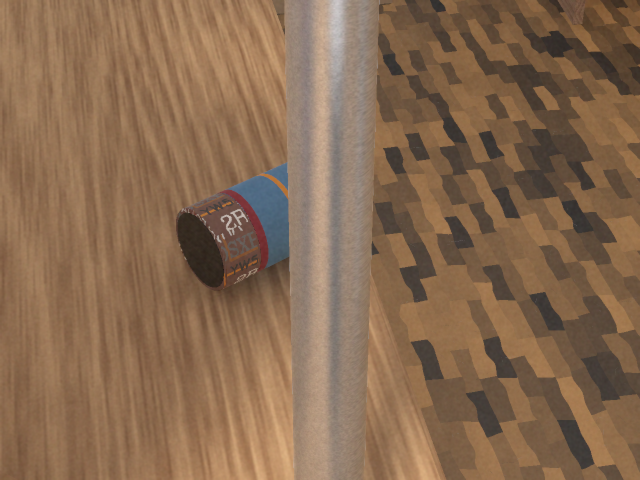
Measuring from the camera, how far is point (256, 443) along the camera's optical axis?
12.55 inches

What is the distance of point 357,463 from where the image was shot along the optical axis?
22.1 cm

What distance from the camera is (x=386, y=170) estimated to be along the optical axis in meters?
1.49

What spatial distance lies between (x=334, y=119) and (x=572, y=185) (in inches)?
52.30

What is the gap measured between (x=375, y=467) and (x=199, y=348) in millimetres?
64

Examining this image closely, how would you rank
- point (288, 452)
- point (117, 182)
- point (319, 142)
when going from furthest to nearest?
point (117, 182), point (288, 452), point (319, 142)

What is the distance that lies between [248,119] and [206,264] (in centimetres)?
9.4

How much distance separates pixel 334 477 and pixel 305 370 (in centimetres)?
2.5

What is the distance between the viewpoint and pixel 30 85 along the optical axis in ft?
1.50

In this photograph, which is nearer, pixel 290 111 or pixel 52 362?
pixel 290 111

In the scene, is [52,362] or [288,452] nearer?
[288,452]

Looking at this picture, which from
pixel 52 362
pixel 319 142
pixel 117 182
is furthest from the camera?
pixel 117 182

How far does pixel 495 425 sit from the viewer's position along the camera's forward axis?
1.17 metres

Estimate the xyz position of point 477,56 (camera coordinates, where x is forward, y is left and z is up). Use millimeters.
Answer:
(1708, -215, 251)

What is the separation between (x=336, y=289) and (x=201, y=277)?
0.18 m

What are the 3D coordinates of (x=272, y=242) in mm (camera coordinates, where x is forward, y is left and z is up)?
(359, 14, -1)

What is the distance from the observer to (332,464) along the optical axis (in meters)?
0.22

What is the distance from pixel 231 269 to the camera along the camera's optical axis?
0.35 metres

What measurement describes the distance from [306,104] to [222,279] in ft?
0.61

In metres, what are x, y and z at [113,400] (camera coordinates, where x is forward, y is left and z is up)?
(0.331, 0.055, -0.042)

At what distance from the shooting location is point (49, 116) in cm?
44.1

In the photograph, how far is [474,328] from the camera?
127.2cm

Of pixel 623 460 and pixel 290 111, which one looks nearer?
pixel 290 111
